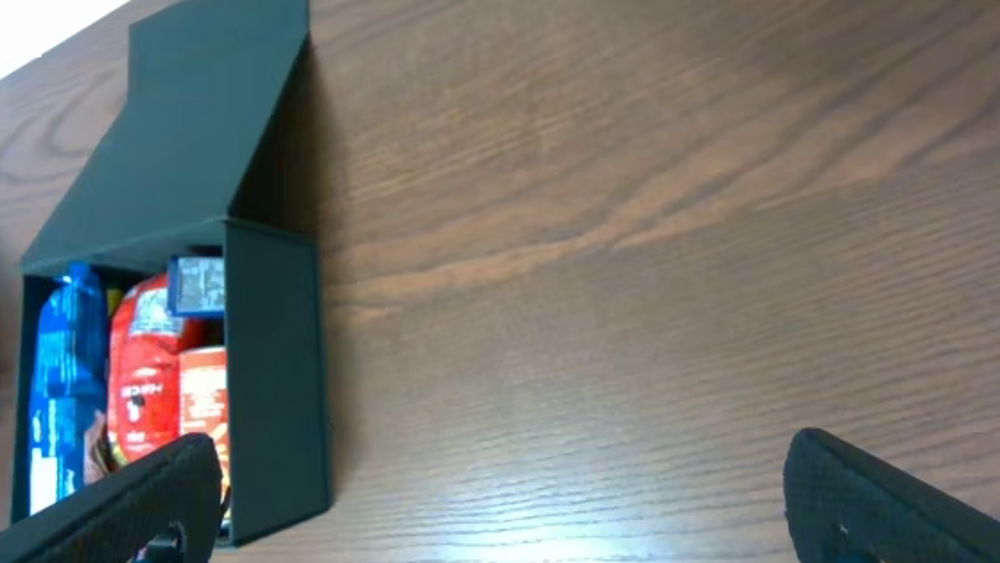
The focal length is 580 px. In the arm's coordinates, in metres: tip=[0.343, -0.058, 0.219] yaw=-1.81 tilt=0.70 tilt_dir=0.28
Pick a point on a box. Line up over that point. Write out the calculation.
Box: at (180, 192)
Spot straight below the gripper: (666, 399)
Error right in the picture ≈ -0.287 m
Error up in the picture ≈ 0.122 m
Picture right, in the arm's axes = (cos(yaw), sin(yaw)) = (cos(-1.81), sin(-1.81)) = (-0.237, -0.972)
Picture up, in the arm's axes = (-sin(yaw), cos(yaw)) = (0.972, -0.237)
Move = error right × picture right + error up × picture up = -0.287 × (-0.237, -0.972) + 0.122 × (0.972, -0.237) = (0.187, 0.250) m
Target = tip + move = (0.343, -0.058) + (0.187, 0.250) = (0.530, 0.192) m
Length of the move = √(0.187² + 0.250²) = 0.312 m
Lined up before the move (within 0.02 m)? 0.312 ≥ 0.02, so no
